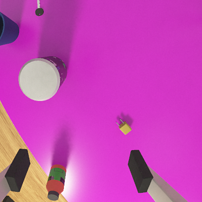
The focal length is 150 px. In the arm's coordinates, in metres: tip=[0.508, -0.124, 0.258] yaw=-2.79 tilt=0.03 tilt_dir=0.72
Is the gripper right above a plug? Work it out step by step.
Plug: pixel (124, 127)
Going straight down, the gripper lands at: (83, 88)
Offset right in the picture ≈ 0.108 m
Offset up in the picture ≈ -0.091 m
Picture right, in the arm's axes = (cos(yaw), sin(yaw)) = (cos(-2.79), sin(-2.79)) = (-0.939, -0.344)
Picture up, in the arm's axes = (-sin(yaw), cos(yaw)) = (0.344, -0.939)
Move = offset right × picture right + offset up × picture up = 0.108 × (-0.939, -0.344) + (-0.091) × (0.344, -0.939) = (-0.133, 0.048) m
Goal = tip + move = (0.508, -0.124) + (-0.133, 0.048) = (0.375, -0.076) m
Length of the move = √((-0.133)² + 0.048²) = 0.141 m
Lined up (within 0.02 m)? 0.141 ≥ 0.02, so no
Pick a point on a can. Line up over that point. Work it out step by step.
Can: pixel (42, 77)
Going straight down, the gripper lands at: (83, 88)
Offset right in the picture ≈ -0.065 m
Offset up in the picture ≈ 0.045 m
Picture right, in the arm's axes = (cos(yaw), sin(yaw)) = (cos(-2.79), sin(-2.79)) = (-0.939, -0.344)
Picture up, in the arm's axes = (-sin(yaw), cos(yaw)) = (0.344, -0.939)
Move = offset right × picture right + offset up × picture up = -0.065 × (-0.939, -0.344) + 0.045 × (0.344, -0.939) = (0.077, -0.020) m
Goal = tip + move = (0.508, -0.124) + (0.077, -0.020) = (0.585, -0.144) m
Length of the move = √(0.077² + (-0.020)²) = 0.080 m
Lined up before moving (within 0.02 m)? 0.080 ≥ 0.02, so no
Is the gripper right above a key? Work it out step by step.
Key: pixel (39, 9)
Going straight down, the gripper lands at: (83, 88)
Offset right in the picture ≈ -0.103 m
Offset up in the picture ≈ 0.190 m
Picture right, in the arm's axes = (cos(yaw), sin(yaw)) = (cos(-2.79), sin(-2.79)) = (-0.939, -0.344)
Picture up, in the arm's axes = (-sin(yaw), cos(yaw)) = (0.344, -0.939)
Move = offset right × picture right + offset up × picture up = -0.103 × (-0.939, -0.344) + 0.190 × (0.344, -0.939) = (0.162, -0.143) m
Goal = tip + move = (0.508, -0.124) + (0.162, -0.143) = (0.670, -0.267) m
Length of the move = √(0.162² + (-0.143)²) = 0.216 m
Lined up (within 0.02 m)? 0.216 ≥ 0.02, so no
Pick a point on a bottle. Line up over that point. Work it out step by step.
Bottle: pixel (56, 182)
Going straight down, the gripper lands at: (83, 88)
Offset right in the picture ≈ -0.067 m
Offset up in the picture ≈ -0.235 m
Picture right, in the arm's axes = (cos(yaw), sin(yaw)) = (cos(-2.79), sin(-2.79)) = (-0.939, -0.344)
Picture up, in the arm's axes = (-sin(yaw), cos(yaw)) = (0.344, -0.939)
Move = offset right × picture right + offset up × picture up = -0.067 × (-0.939, -0.344) + (-0.235) × (0.344, -0.939) = (-0.018, 0.244) m
Goal = tip + move = (0.508, -0.124) + (-0.018, 0.244) = (0.490, 0.120) m
Length of the move = √((-0.018)² + 0.244²) = 0.245 m
Lined up before moving (within 0.02 m)? 0.245 ≥ 0.02, so no
